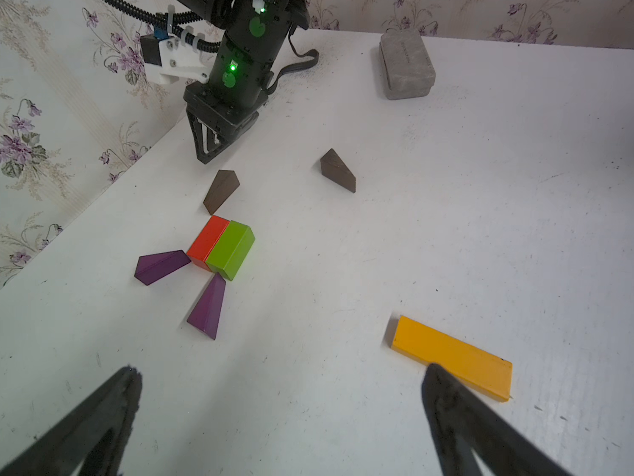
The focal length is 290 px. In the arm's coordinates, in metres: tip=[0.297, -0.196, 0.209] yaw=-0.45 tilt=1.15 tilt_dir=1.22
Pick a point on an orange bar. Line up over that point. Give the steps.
Orange bar: pixel (451, 354)
Where the gripper would land: (333, 427)
Gap right in the picture ≈ 0.109 m
Gap up in the picture ≈ 0.046 m
Picture right, in the arm's axes = (cos(yaw), sin(yaw)) = (cos(-0.45), sin(-0.45)) = (0.900, -0.435)
Picture up, in the arm's axes = (-sin(yaw), cos(yaw)) = (0.435, 0.900)
Move = gap right × picture right + gap up × picture up = 0.109 × (0.900, -0.435) + 0.046 × (0.435, 0.900) = (0.118, -0.006) m
Target = tip + move = (0.297, -0.196) + (0.118, -0.006) = (0.415, -0.202) m
Length of the move = √(0.118² + (-0.006)²) = 0.118 m
Already lined up (within 0.02 m)? 0.118 ≥ 0.02, so no
